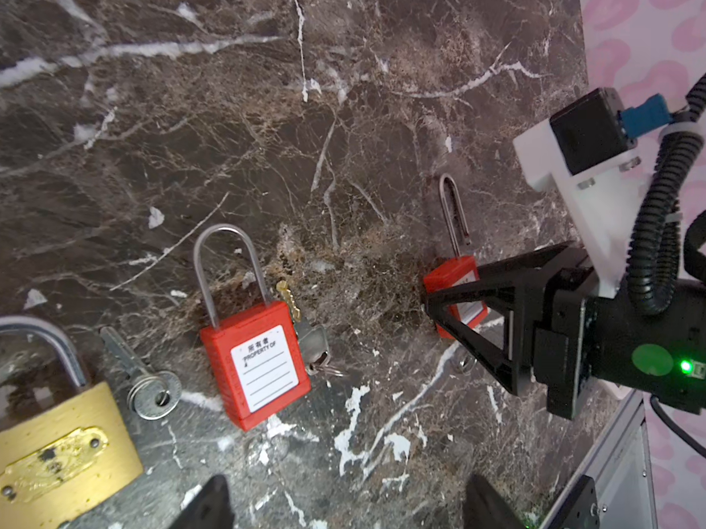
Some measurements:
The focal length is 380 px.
Q: If the left and right halves of the photo were swapped, would the small silver key at (x=144, y=374) end up in the left half?
A: no
Q: To come at the small silver key at (x=144, y=374) from its side facing the gripper, should you approach it from its left or right, in the camera's view?
A: right
Q: If you ran np.flipud on the photo, which side would the fat gold lock at (x=40, y=458) appear on, left or right?
A: left
Q: If the camera pans left, does the fat gold lock at (x=40, y=458) leave the frame earlier or later than whatever is at the centre right now?
A: later
